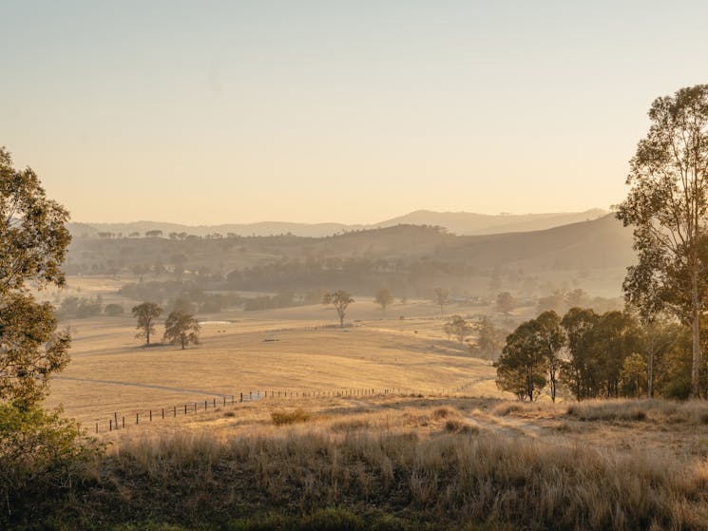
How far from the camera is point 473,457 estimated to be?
13.9 meters

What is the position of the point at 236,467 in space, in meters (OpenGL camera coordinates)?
(-3.02, -5.19, -14.35)

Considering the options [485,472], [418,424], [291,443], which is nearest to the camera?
[485,472]

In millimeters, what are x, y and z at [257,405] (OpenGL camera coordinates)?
(-8461, -12194, -48844)

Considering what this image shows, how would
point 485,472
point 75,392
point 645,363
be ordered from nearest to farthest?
point 485,472 → point 645,363 → point 75,392

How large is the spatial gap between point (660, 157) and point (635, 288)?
310 inches

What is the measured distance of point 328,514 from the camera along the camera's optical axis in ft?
39.2

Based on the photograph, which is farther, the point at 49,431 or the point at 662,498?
the point at 49,431

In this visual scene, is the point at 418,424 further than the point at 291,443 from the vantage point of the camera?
Yes

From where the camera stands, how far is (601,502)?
37.2 feet

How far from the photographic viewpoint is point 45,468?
1307 centimetres

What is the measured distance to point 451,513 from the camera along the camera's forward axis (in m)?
12.1

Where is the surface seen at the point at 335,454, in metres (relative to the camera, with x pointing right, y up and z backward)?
(-0.47, -4.92, -14.56)

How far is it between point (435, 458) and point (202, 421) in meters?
28.0

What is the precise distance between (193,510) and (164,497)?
102cm

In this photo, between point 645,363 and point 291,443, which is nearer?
point 291,443

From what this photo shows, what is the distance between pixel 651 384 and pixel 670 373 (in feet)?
15.1

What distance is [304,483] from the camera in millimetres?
13328

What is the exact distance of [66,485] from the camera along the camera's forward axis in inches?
506

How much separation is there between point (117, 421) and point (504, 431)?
1372 inches

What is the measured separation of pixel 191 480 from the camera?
1370cm

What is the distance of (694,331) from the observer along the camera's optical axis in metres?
32.8

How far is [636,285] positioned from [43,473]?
32.1 meters
